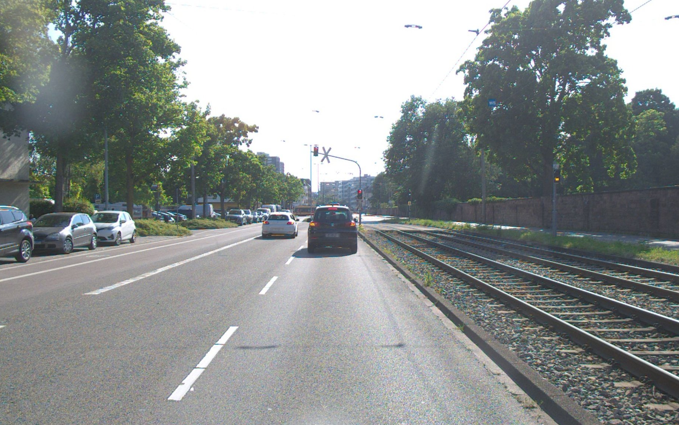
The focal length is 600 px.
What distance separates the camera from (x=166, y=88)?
35.5m

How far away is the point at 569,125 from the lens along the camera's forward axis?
35340mm

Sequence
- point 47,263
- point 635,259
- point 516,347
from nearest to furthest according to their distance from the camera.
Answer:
1. point 516,347
2. point 635,259
3. point 47,263

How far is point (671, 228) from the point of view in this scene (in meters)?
25.3

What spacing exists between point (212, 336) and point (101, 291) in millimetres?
4785

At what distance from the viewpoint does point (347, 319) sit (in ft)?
27.0

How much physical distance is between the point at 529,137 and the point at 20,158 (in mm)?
32476

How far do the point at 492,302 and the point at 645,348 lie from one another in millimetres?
3352

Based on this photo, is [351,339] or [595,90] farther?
[595,90]

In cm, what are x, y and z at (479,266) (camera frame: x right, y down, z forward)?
(391, 143, 1676)

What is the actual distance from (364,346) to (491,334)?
154 cm

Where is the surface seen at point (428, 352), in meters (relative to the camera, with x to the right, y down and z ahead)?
(0.94, 1.41, 6.32)

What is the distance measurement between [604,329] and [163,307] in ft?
20.6

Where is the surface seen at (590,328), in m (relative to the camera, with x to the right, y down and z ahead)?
(3.35, 1.48, 7.98)

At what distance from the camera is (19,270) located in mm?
16475

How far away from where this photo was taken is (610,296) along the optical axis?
1084 centimetres

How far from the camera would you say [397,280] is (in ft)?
42.1

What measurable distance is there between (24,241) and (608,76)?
3200 cm

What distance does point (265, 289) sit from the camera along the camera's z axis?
37.0ft

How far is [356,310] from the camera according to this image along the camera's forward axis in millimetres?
8990

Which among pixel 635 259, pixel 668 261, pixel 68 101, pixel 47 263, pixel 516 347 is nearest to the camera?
pixel 516 347

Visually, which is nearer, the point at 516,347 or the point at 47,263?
the point at 516,347

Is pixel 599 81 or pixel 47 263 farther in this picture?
pixel 599 81
